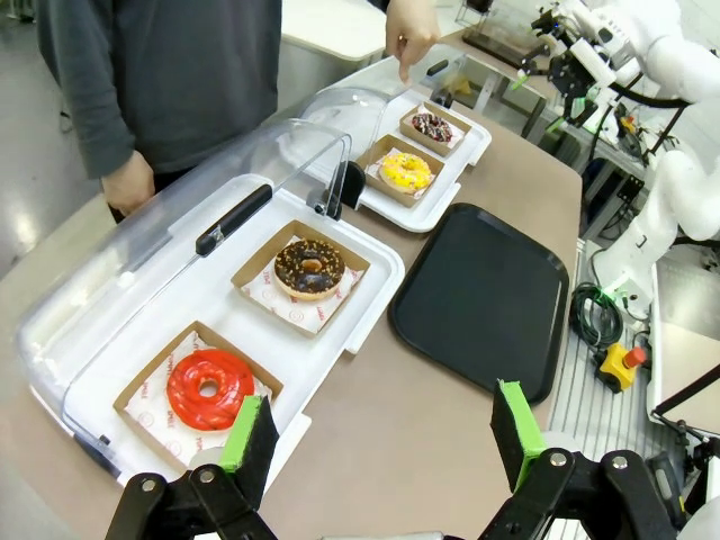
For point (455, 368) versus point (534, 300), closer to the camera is point (455, 368).
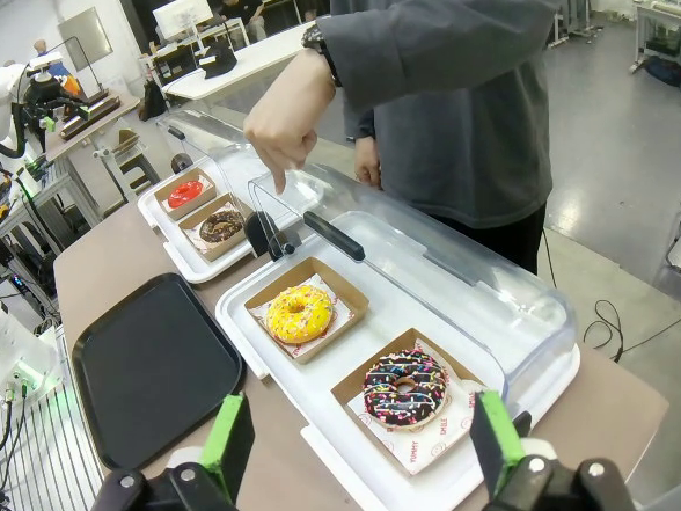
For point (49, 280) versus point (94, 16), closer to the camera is point (49, 280).
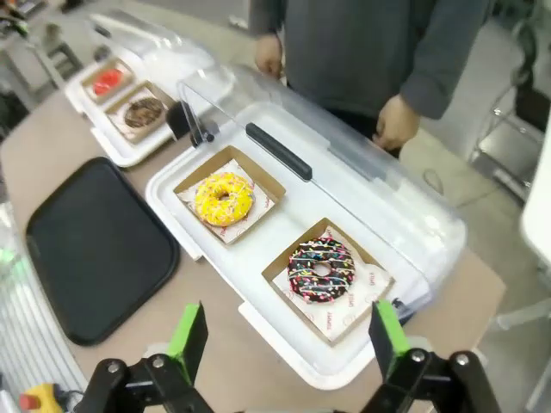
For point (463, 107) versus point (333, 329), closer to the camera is point (333, 329).
